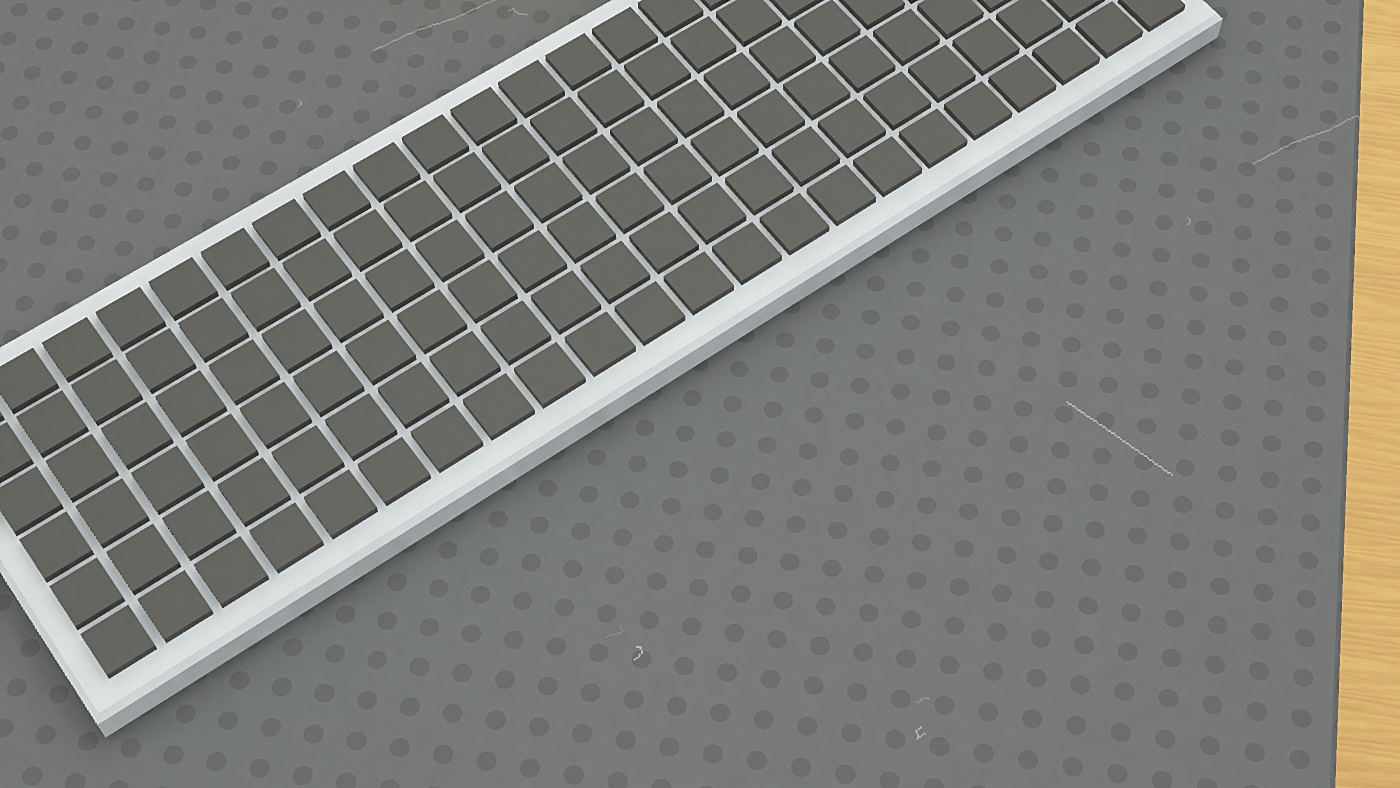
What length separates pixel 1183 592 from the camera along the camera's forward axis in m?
0.710

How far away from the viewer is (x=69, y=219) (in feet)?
2.560

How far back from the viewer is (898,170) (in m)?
0.766

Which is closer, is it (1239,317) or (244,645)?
(244,645)

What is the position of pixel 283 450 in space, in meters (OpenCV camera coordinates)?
(-0.127, 0.017, 0.717)

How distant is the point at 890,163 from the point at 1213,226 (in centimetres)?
10.9

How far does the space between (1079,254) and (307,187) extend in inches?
9.95

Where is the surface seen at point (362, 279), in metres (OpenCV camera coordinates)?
(-0.107, -0.036, 0.751)

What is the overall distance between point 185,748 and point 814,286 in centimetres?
24.3

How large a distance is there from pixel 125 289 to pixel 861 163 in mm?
240

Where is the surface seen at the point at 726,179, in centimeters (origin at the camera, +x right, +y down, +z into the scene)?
(0.9, -7.0, 76.5)

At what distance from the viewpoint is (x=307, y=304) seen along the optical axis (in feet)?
2.449

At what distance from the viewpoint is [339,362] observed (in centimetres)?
73.2

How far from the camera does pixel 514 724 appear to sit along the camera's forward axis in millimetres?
691

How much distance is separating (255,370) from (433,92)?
129mm

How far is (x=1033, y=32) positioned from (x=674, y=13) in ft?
0.398

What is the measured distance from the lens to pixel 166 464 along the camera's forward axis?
71.5 centimetres

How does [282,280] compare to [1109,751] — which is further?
[282,280]

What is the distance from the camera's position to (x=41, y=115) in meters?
0.802

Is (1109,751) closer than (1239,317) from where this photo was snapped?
Yes

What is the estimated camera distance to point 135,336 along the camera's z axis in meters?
0.738
